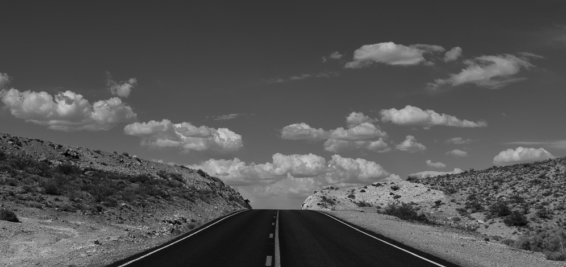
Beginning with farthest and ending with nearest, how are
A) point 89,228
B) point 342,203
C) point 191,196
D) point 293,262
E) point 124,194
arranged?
point 342,203, point 191,196, point 124,194, point 89,228, point 293,262

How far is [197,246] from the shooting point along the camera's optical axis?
57.7ft

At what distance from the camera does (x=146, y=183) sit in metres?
46.3

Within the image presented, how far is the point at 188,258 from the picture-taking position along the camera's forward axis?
14.4m

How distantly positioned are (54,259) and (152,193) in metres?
25.8

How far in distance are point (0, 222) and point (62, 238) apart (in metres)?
2.62

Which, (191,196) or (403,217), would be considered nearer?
(403,217)

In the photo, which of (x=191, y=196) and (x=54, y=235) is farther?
(x=191, y=196)

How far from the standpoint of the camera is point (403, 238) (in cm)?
2183

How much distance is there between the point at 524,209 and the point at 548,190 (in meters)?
8.65

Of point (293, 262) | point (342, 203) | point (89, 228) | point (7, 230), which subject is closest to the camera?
point (293, 262)

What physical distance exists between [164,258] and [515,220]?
1203 inches

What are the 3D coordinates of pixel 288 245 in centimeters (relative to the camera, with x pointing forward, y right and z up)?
(1769, 21, -383)

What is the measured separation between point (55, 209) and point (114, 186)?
11559 mm

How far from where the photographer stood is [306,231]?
23676 millimetres

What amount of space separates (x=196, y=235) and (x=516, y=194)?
125 feet

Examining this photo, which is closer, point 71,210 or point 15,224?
point 15,224

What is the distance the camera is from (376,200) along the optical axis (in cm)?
6743

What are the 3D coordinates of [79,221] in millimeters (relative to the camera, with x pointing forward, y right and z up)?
(25460, -9810, -4308)

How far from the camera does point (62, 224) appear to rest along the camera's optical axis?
2367 centimetres

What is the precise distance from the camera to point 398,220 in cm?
3897

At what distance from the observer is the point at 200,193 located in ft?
187

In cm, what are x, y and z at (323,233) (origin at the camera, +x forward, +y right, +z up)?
(2293, 179, -443)
